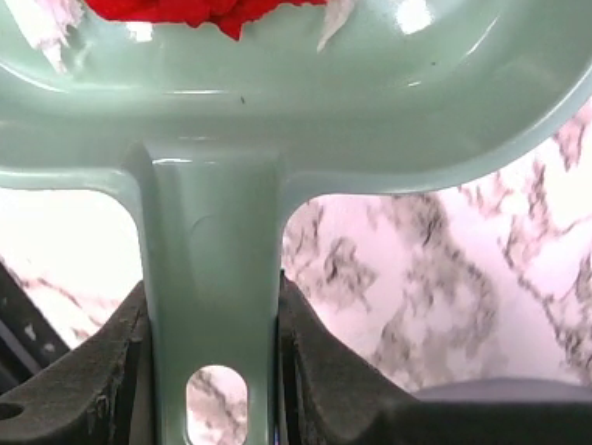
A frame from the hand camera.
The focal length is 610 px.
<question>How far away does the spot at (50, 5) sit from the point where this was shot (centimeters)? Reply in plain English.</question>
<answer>Seen from the camera, the spot at (50, 5) lies at a depth of 12.2 cm.</answer>
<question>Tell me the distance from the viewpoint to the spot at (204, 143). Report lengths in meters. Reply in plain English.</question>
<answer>Measured from the camera, the spot at (204, 143) is 0.116 m away.</answer>
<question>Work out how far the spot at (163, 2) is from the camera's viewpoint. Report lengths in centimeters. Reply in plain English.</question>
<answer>The spot at (163, 2) lies at roughly 11.5 cm from the camera.</answer>
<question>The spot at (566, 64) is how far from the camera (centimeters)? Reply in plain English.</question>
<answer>The depth of the spot at (566, 64) is 10.8 cm.</answer>
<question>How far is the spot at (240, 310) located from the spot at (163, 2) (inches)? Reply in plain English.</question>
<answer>The actual distance between the spot at (240, 310) and the spot at (163, 2) is close to 2.4 in.</answer>
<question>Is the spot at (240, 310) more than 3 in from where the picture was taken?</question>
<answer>Yep.</answer>
